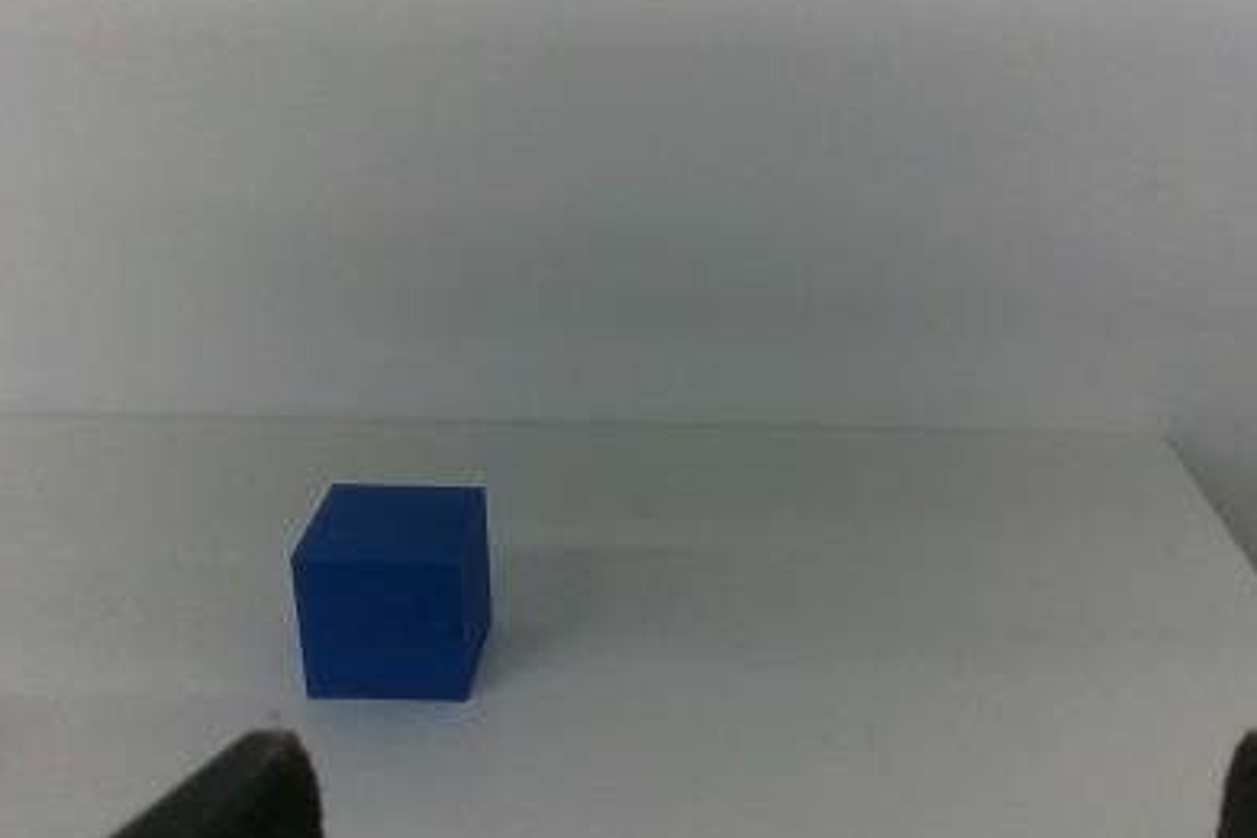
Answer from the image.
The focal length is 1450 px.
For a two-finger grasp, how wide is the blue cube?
6.1 cm
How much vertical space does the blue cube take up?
5.2 cm
